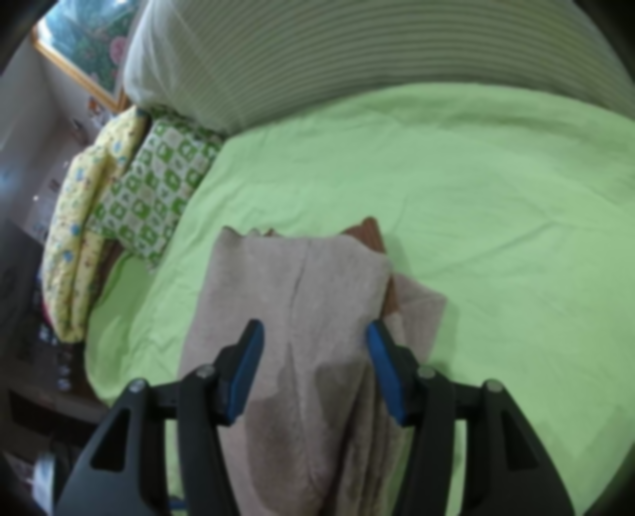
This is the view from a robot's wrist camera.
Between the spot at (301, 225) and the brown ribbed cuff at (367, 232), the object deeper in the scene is the spot at (301, 225).
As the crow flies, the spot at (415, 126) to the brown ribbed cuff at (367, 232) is 12.5 cm.
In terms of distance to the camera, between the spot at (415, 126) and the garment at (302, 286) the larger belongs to the spot at (415, 126).
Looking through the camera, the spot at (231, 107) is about 32.4 cm away.
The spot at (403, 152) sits 20.0 cm from the camera.
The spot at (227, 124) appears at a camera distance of 37.4 cm.
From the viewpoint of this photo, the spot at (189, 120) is 38.9 cm away.
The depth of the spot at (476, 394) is 6.5 cm.
